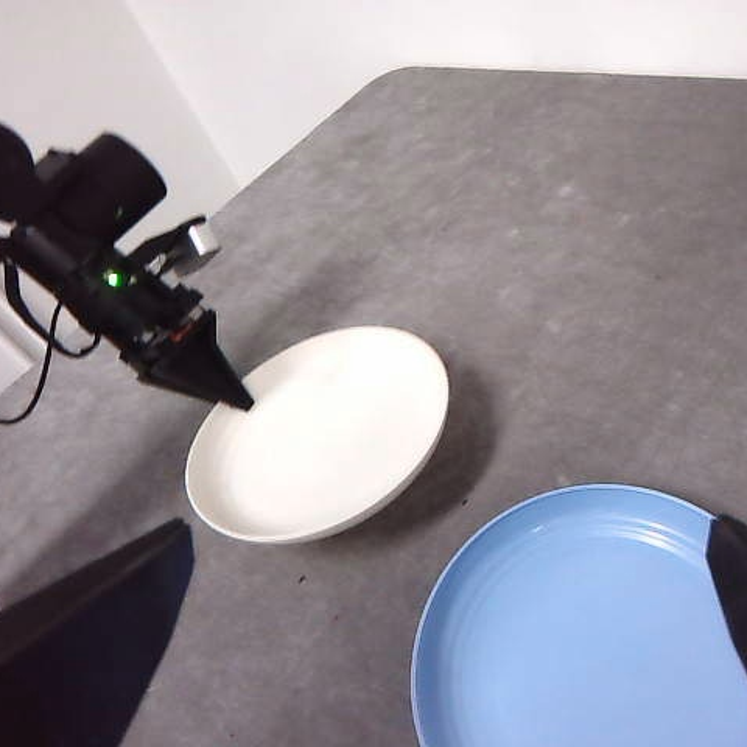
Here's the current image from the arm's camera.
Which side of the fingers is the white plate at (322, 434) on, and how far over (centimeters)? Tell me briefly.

Around 9.6 centimetres to the left.

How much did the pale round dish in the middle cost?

Can't tell from the photo

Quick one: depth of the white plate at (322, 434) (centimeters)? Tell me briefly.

Depth: 53.0 centimetres.

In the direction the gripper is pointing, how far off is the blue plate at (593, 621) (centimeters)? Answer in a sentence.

That'd be 20.8 centimetres.

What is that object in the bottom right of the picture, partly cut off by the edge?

A blue plate

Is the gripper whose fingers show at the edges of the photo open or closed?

It is open, with its two fingers spread wide apart.

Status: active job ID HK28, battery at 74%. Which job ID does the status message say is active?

The active job ID is HK28.

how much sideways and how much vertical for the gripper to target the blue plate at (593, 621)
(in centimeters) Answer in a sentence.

Move 7.9 centimetres to the right and 19.8 centimetres down to align with the blue plate at (593, 621).

